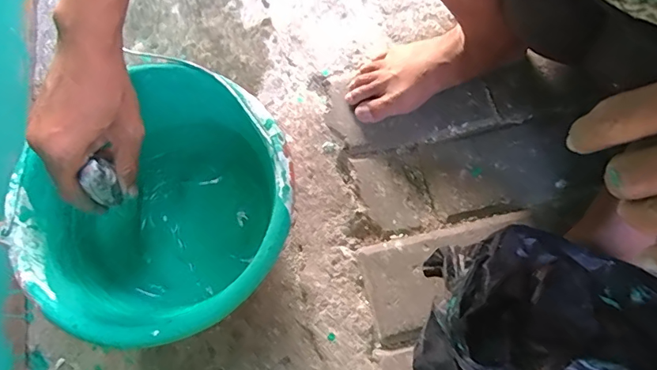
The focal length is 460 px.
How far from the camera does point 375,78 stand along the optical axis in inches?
20.99

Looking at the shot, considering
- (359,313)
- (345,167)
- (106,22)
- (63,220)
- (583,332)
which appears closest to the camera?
(106,22)

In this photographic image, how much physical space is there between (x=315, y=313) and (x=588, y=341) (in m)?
0.252

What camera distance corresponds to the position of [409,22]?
588 mm

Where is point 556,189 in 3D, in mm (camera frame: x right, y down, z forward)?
(259, 5, 519)

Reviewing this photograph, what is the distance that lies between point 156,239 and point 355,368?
0.802 ft

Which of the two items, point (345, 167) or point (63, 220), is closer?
point (63, 220)

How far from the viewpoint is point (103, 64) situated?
0.322 metres

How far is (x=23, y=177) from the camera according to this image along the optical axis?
39.5 centimetres

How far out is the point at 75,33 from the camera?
1.029 ft

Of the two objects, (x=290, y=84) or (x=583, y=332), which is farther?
(x=290, y=84)

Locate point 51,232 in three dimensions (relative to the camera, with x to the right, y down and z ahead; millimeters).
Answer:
(-255, 43, 416)

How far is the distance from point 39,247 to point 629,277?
20.16 inches

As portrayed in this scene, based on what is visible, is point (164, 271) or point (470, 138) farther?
point (470, 138)

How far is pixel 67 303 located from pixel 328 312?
244 mm

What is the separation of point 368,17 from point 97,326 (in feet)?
1.546

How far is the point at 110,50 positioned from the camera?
0.322 metres

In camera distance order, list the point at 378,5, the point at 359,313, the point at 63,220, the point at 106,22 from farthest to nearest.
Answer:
the point at 378,5 → the point at 359,313 → the point at 63,220 → the point at 106,22

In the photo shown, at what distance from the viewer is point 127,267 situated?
455mm

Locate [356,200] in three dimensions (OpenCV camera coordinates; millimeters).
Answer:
(32, 17, 517)

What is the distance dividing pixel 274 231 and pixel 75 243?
0.678 ft

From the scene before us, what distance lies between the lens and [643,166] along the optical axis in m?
0.165

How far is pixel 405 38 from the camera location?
57.9 centimetres
